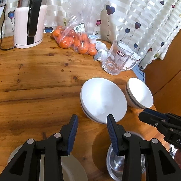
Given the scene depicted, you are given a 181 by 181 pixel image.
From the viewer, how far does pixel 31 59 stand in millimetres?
265

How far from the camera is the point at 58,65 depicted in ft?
0.951

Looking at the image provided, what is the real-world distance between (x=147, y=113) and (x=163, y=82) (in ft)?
3.029

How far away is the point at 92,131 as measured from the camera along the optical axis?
0.206 m

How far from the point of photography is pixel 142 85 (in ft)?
0.982

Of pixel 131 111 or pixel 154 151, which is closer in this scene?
pixel 154 151

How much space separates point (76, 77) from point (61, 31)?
234mm

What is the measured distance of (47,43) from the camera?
1.148 feet

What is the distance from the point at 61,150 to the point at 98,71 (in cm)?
30.9

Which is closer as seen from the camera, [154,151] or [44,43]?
[154,151]

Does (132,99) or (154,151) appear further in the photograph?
(132,99)

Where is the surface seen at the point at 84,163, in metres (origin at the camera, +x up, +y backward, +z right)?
(-0.155, -0.155, -0.012)

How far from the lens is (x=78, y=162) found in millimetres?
128

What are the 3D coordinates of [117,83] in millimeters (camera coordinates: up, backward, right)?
(26, -340, 101)

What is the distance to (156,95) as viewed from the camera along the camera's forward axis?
85.7 cm

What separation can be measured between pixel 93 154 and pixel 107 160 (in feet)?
0.141

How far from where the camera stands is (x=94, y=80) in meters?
0.217
